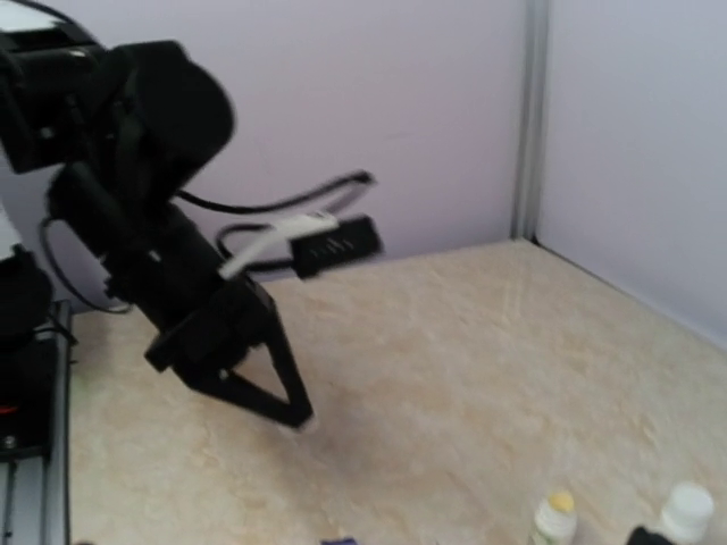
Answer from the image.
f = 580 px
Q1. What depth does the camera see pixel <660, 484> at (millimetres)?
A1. 434 mm

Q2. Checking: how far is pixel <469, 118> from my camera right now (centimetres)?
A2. 88.6 cm

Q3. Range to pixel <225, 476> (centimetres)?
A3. 44.8 cm

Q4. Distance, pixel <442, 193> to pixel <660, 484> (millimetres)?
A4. 583 mm

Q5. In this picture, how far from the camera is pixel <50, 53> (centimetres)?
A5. 29.6 cm

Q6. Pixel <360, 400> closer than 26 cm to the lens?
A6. no

